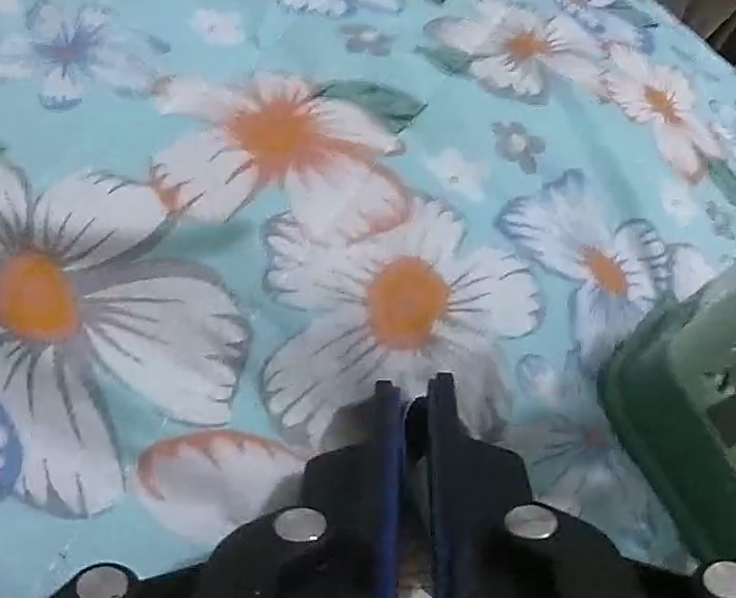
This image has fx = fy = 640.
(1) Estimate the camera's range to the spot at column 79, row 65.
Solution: 0.146 meters
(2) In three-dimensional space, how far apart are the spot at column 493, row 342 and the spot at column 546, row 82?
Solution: 0.119 meters
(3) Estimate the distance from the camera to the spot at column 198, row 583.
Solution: 0.070 meters
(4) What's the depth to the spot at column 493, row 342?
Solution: 0.139 meters
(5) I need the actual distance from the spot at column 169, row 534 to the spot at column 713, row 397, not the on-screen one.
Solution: 0.118 meters
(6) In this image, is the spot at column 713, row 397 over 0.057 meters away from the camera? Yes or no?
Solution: Yes
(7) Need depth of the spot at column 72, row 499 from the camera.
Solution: 0.095 meters
